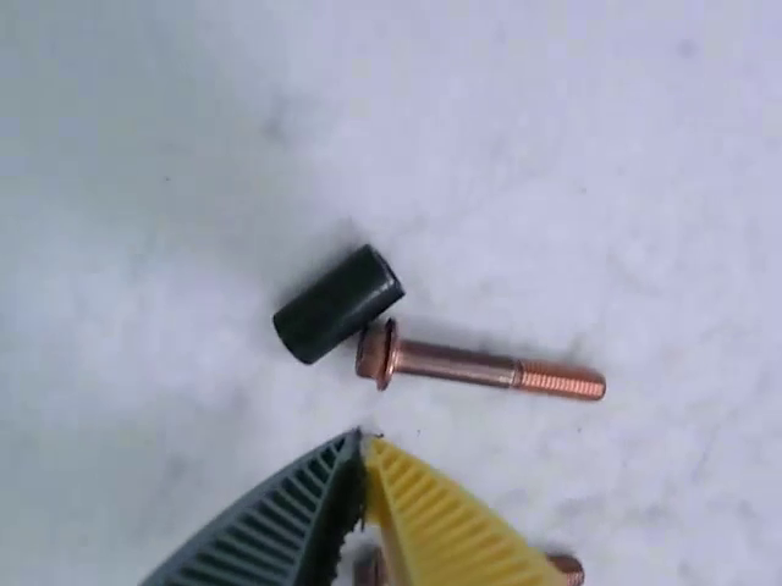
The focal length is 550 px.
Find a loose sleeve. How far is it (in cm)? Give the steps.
Location: (337, 303)
Edges: (284, 345), (390, 266)
Size in the image = sqrt((390 - 284)^2 + (345 - 266)^2) = 132 px
Real size ≈ 3.3 cm
Distance from the camera = focal length * real size / size in the image = 550 * 3.3 / 132 = 13.8 cm
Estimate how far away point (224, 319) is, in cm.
15.0
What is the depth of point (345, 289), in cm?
13.2
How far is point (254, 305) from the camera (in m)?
0.148
